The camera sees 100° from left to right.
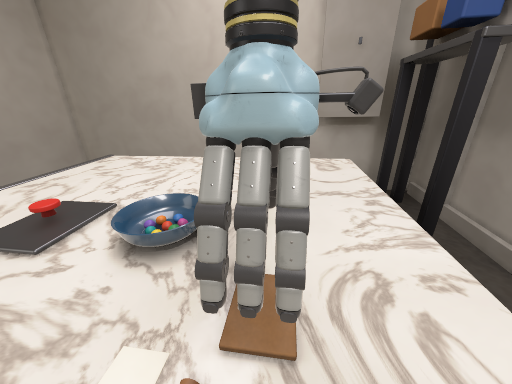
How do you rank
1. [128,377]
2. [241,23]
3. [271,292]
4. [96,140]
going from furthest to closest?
1. [96,140]
2. [271,292]
3. [128,377]
4. [241,23]

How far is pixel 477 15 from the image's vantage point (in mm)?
1222

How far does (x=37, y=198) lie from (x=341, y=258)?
2.977 ft

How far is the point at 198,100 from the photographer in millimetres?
198

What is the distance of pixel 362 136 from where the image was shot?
8.364 feet

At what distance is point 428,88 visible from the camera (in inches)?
76.61

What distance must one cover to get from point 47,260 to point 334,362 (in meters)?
0.514

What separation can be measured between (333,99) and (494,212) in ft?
7.168

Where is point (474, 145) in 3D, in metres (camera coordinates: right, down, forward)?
(1.791, -0.381, 1.755)

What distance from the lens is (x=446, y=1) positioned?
1.412m

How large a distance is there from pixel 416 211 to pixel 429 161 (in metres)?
0.580

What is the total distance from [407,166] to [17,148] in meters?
4.250

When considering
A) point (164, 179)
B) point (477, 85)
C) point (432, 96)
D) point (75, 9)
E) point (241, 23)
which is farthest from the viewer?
point (75, 9)

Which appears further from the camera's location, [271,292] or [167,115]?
[167,115]

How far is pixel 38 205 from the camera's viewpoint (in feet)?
1.617

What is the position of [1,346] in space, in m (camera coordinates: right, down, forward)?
(-0.310, 0.188, 0.261)

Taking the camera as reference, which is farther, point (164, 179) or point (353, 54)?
point (353, 54)

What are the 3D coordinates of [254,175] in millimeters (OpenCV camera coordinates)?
(-1, -12, 158)

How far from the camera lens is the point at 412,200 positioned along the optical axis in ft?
8.012

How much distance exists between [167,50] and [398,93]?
8.214ft

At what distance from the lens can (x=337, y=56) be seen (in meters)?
2.150

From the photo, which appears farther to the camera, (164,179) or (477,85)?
(477,85)

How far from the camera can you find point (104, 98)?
111.04 inches
